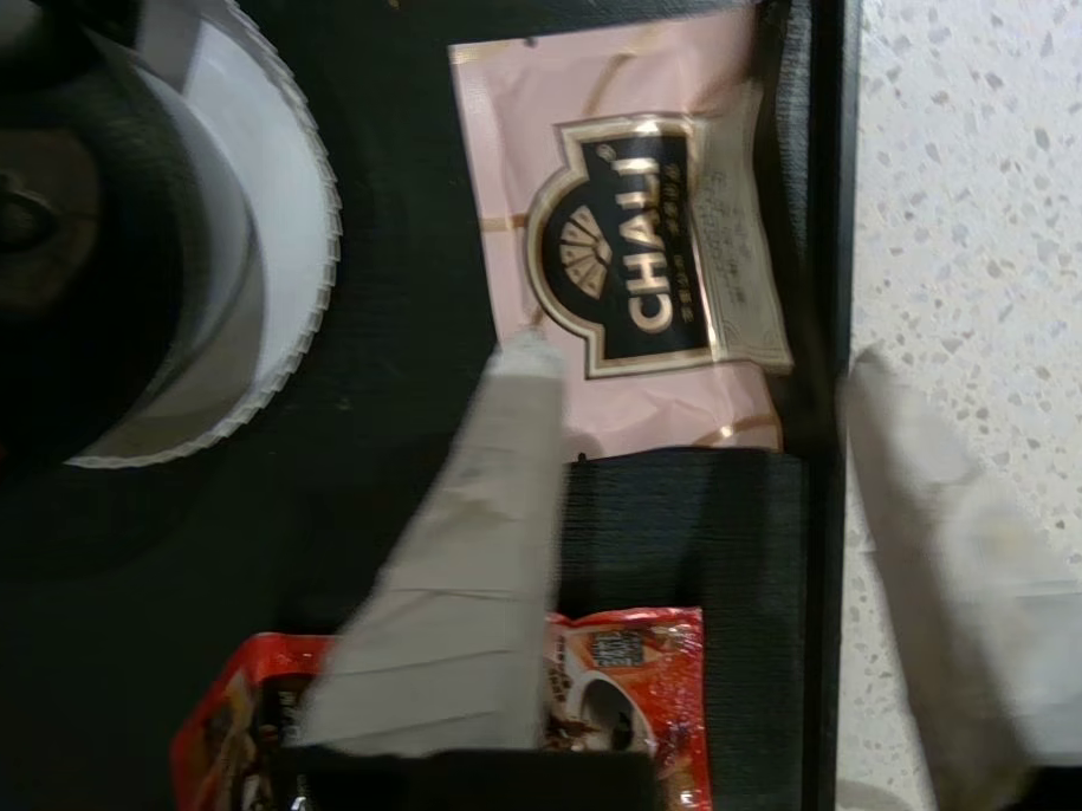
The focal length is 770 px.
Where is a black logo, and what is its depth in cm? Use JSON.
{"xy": [614, 270], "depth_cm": 16.1}
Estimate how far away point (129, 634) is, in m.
0.185
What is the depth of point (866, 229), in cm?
16.7
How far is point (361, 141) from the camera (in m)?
0.161
